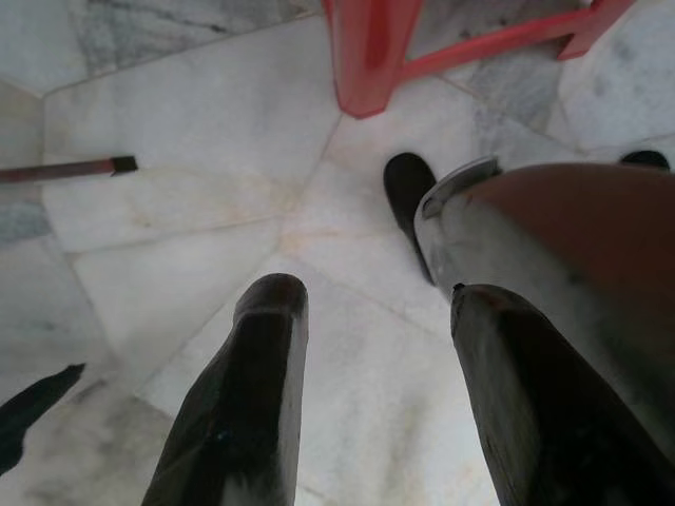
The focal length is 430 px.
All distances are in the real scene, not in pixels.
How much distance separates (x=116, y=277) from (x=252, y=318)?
66.0 centimetres

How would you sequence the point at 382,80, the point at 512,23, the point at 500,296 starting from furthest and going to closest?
the point at 512,23 → the point at 382,80 → the point at 500,296

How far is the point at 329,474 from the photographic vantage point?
66.7cm

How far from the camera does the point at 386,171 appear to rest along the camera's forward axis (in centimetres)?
58.7

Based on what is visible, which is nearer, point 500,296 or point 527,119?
point 500,296

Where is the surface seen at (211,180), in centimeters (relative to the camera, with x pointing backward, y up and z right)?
(-61.9, 10.5, -18.6)

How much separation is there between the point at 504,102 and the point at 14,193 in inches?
28.75

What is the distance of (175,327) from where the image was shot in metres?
0.654

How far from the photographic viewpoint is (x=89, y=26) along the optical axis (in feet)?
1.963

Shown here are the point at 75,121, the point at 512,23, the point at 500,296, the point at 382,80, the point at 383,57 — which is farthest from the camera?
the point at 75,121

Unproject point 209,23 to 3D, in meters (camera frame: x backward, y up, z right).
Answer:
(-0.587, 0.319, -0.181)

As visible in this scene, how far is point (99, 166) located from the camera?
23.13 inches

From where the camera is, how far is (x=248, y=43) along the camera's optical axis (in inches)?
23.13

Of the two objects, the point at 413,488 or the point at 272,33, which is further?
the point at 413,488

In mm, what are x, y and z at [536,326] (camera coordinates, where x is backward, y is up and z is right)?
(-73, -13, 34)

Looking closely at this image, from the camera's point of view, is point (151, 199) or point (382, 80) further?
point (151, 199)

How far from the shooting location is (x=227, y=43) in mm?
590

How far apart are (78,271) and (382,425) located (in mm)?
524

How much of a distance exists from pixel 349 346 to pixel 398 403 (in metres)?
0.115

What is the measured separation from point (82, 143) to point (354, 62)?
0.450m

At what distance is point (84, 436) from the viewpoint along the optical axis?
0.693m

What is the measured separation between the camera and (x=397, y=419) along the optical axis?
0.648m

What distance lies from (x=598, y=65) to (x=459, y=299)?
2.034 ft
